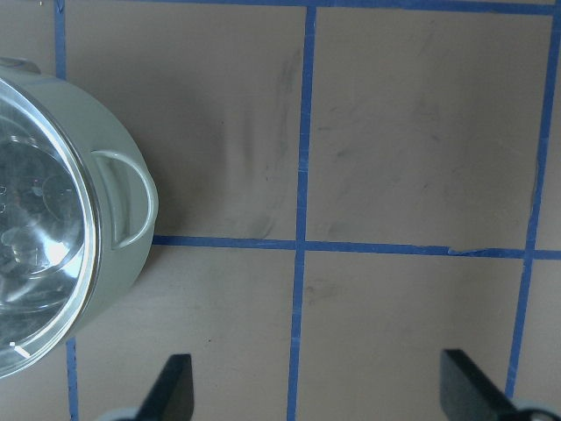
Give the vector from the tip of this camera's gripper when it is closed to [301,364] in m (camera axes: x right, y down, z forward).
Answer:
(0.007, 0.111, 0.281)

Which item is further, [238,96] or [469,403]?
[238,96]

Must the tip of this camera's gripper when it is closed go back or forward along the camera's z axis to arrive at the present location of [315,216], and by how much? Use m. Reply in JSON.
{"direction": "forward", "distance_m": 0.256}

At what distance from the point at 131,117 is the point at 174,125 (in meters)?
0.044

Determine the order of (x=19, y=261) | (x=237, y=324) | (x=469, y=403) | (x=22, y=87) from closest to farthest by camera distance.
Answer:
(x=469, y=403) → (x=22, y=87) → (x=19, y=261) → (x=237, y=324)

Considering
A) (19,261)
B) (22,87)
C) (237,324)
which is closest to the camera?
(22,87)

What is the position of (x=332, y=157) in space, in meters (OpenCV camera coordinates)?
(0.047, -0.050, 0.406)

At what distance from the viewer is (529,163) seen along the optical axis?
405 millimetres

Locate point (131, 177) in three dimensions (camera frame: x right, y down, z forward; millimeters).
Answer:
(-119, -23, 314)

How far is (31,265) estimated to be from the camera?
0.373 metres

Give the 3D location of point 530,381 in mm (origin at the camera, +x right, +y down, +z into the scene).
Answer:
(268, 190, 440)

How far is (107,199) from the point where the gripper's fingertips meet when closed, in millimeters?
199

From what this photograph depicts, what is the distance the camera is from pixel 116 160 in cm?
30.1

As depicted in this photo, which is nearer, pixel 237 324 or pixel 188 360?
pixel 188 360

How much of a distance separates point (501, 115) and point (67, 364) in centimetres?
52.6

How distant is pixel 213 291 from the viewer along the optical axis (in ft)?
1.410

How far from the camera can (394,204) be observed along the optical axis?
1.355ft

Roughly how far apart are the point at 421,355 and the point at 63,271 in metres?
0.371

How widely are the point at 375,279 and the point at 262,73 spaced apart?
23.9 cm

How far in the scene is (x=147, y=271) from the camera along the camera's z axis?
0.427m

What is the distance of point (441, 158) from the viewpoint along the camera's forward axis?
1.329 ft

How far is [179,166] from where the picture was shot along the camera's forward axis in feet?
1.345

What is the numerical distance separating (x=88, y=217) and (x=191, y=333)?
0.672 feet

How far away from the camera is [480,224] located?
415mm

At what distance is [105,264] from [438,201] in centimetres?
31.3

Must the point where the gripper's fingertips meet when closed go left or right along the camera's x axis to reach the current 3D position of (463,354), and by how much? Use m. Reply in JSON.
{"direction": "right", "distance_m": 0.050}

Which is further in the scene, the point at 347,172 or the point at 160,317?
the point at 160,317
